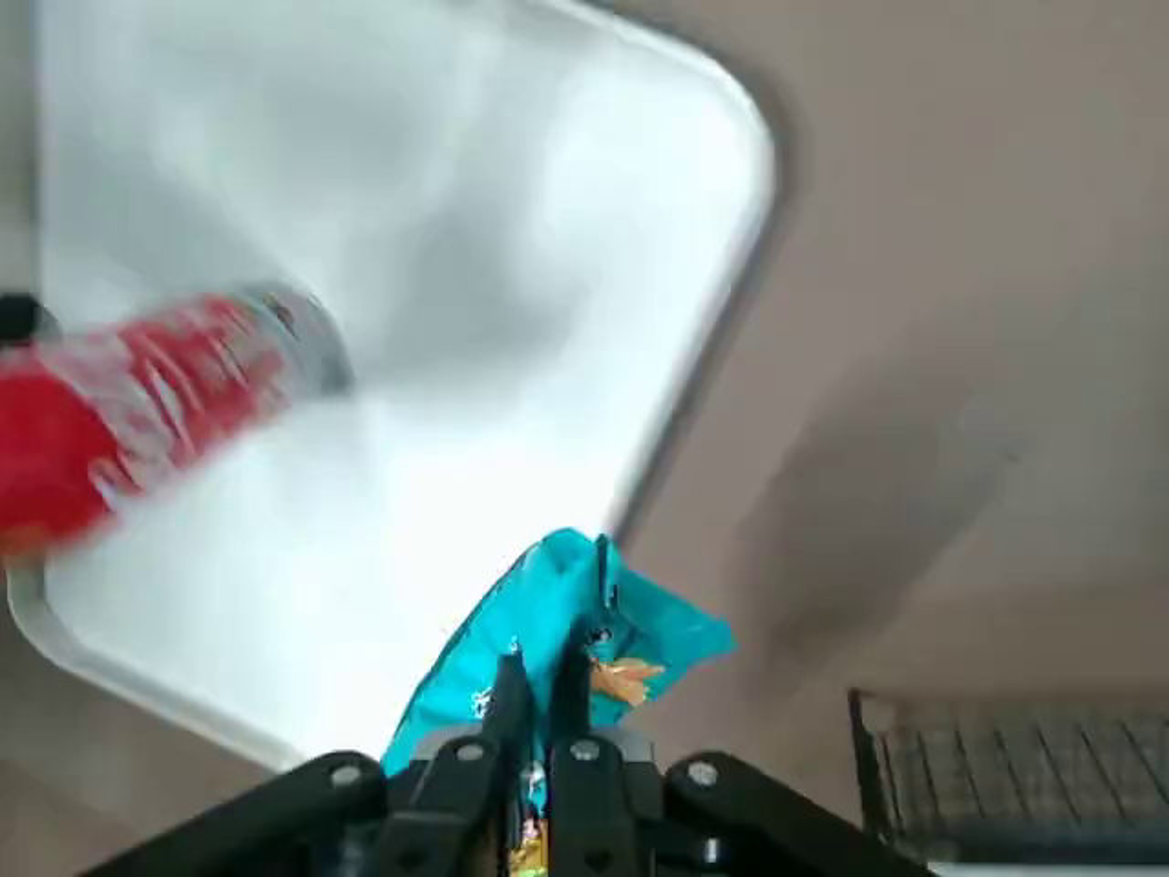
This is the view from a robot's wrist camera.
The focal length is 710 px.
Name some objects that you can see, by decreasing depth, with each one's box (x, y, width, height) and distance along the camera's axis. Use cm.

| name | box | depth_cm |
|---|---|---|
| black wire rack | [849, 692, 320, 172] | 27.0 |
| white tray | [9, 0, 765, 767] | 24.6 |
| red bottle | [0, 285, 349, 270] | 19.1 |

